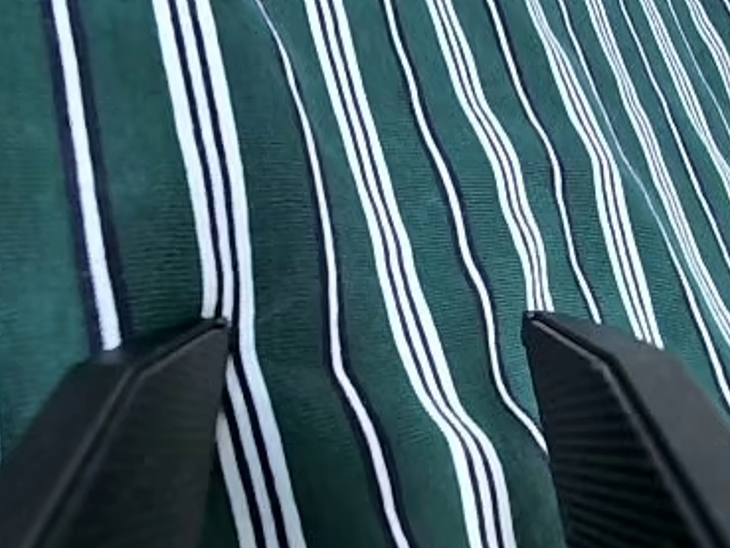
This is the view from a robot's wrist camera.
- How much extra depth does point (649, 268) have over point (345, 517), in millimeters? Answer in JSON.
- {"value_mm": 69}
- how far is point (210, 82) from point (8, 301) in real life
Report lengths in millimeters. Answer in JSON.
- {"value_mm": 50}
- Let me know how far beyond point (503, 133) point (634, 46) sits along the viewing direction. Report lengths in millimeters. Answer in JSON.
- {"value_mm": 66}
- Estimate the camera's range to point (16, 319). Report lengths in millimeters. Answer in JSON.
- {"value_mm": 89}
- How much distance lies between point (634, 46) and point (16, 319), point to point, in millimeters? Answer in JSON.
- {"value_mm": 224}
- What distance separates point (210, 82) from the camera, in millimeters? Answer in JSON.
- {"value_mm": 110}
